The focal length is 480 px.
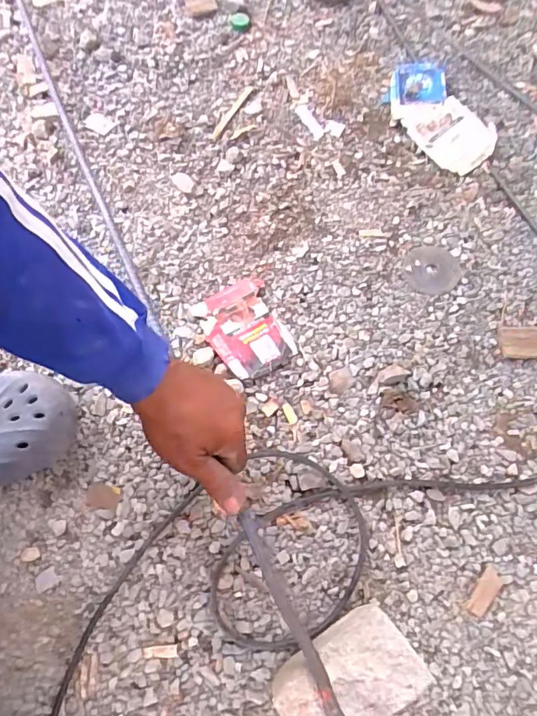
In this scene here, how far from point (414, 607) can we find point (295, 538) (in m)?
0.124

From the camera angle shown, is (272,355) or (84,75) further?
(84,75)

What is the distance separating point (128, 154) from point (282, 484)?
46.5 centimetres

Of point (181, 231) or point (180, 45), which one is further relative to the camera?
point (180, 45)

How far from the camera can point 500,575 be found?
1.482 ft

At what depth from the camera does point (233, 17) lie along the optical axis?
0.749m

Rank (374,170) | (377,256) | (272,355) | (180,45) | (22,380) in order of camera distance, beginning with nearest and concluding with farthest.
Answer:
1. (22,380)
2. (272,355)
3. (377,256)
4. (374,170)
5. (180,45)

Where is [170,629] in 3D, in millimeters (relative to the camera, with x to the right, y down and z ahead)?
(-88, 243, 433)

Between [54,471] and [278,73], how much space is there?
623mm

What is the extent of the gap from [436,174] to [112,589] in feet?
2.044

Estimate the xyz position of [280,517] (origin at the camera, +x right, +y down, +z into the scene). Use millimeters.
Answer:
(12, 154, 469)

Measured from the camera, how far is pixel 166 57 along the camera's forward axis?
70.1 cm

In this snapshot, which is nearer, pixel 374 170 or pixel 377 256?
pixel 377 256

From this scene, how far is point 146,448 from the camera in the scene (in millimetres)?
496

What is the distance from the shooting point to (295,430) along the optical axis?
0.506 metres

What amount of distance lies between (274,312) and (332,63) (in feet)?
1.410

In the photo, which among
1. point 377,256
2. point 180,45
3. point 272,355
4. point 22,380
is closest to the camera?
point 22,380

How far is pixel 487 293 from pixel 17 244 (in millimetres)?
492

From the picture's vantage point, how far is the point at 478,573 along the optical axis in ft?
1.484

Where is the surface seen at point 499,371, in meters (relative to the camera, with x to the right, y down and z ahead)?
(0.253, 0.014, 0.529)

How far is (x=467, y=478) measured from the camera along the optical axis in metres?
0.485

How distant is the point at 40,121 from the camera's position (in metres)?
0.627

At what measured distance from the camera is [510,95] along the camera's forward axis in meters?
0.703
